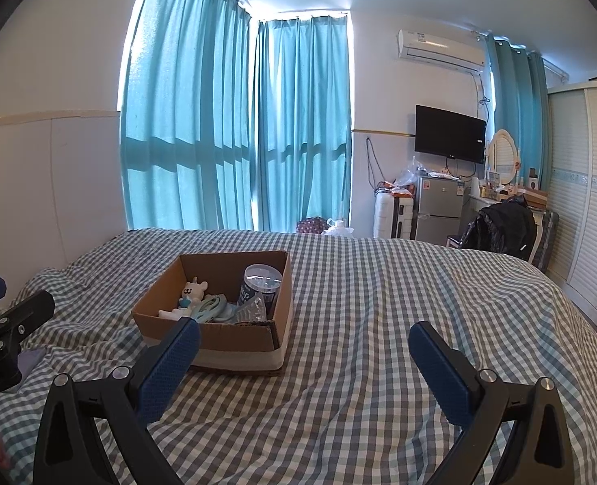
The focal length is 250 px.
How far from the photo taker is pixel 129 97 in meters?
0.772

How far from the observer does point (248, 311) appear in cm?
34.7

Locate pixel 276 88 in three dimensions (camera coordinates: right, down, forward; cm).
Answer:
(-22.5, -150.1, 210.9)

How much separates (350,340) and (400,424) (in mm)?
169

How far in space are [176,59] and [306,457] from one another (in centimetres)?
163.3

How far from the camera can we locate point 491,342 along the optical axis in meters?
0.297

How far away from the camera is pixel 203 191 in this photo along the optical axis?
153.1 centimetres

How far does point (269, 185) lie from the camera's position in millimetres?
2405

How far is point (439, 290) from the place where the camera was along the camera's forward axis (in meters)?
0.454

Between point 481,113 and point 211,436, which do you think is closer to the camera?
point 211,436

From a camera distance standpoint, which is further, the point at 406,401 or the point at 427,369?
the point at 406,401

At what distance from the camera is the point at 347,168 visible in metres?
2.249

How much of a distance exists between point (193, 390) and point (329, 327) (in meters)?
0.243

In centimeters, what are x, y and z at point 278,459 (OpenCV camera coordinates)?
(-2.4, 23.2, 19.3)

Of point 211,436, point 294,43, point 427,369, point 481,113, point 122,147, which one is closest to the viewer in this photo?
point 427,369

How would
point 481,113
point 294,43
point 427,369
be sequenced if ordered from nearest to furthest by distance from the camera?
point 427,369, point 481,113, point 294,43

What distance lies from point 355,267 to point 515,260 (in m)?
0.543

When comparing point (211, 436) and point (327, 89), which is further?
point (327, 89)

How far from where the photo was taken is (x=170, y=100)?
1.054m

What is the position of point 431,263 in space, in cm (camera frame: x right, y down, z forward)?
(32.6, 4.9, 55.4)

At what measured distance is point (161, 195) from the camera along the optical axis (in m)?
1.150

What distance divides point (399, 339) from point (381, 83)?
225.5cm

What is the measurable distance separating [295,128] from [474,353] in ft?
7.648
